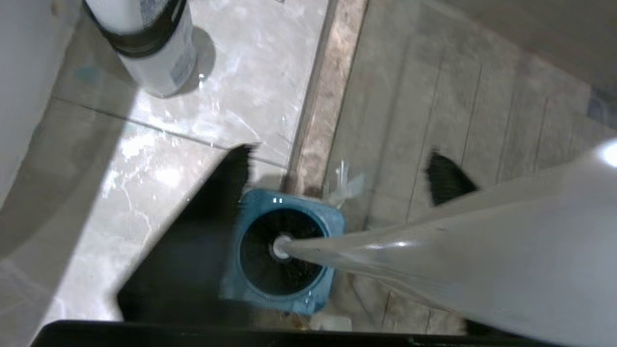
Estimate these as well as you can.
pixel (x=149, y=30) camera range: 10.6in
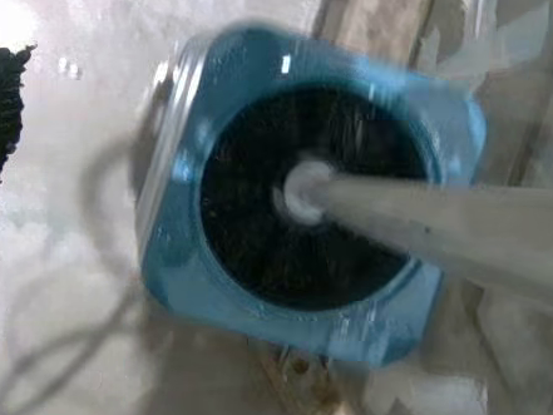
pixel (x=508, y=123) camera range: 17.6in
